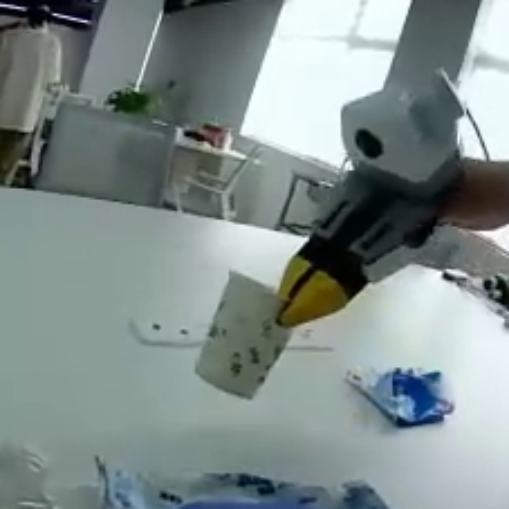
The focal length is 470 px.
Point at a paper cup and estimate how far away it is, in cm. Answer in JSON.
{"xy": [245, 344], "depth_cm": 33.4}
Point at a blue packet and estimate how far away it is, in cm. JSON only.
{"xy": [409, 398], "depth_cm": 55.9}
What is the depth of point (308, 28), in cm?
377.5
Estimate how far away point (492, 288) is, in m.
1.658
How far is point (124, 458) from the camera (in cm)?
34.4
